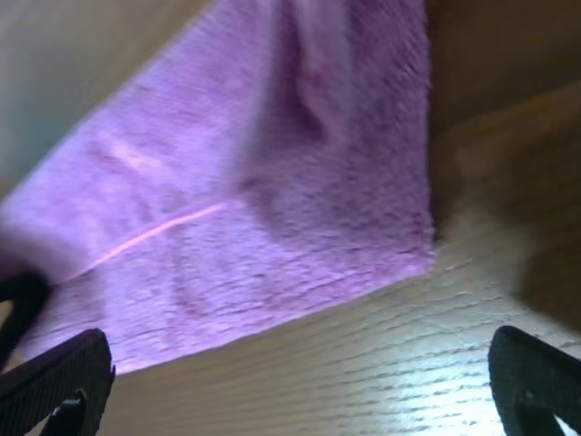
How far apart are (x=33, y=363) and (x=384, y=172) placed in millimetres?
101

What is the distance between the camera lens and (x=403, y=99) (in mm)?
117

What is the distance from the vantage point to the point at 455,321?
11.8cm

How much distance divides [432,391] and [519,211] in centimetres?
6.2

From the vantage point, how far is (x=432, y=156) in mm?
117

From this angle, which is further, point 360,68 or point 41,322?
point 41,322

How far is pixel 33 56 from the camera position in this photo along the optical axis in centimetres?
24.7

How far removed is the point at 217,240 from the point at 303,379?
0.064m

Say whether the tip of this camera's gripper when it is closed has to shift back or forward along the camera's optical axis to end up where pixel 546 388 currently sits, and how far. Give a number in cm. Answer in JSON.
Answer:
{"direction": "back", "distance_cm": 2.2}

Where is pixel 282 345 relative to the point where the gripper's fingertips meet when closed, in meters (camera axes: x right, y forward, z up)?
(-0.004, 0.062, -0.017)

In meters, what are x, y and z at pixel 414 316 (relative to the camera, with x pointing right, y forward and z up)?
(0.040, 0.125, -0.032)

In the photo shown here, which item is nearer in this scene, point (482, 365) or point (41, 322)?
point (482, 365)

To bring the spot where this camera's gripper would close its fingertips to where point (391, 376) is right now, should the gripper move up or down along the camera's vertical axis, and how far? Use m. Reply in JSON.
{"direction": "down", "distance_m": 0.019}

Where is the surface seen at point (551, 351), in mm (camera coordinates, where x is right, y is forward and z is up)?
(51, 76, -26)

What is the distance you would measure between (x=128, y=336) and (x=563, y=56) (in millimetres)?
206

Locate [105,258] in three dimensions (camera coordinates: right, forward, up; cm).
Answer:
(-9.5, 20.2, -2.1)

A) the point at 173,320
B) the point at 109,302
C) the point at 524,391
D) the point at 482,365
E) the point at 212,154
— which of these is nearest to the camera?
the point at 524,391

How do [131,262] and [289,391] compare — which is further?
[131,262]

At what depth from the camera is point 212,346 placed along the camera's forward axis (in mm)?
175

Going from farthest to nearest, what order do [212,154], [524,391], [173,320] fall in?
[173,320] > [212,154] > [524,391]

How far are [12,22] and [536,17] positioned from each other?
0.304m

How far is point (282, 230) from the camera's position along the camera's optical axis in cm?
13.8

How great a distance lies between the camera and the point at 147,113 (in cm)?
16.2

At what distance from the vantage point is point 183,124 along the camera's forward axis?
0.157 meters

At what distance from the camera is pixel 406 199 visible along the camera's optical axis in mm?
120

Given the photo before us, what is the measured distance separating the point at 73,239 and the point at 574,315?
0.705 feet

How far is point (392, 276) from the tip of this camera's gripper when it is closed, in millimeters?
47
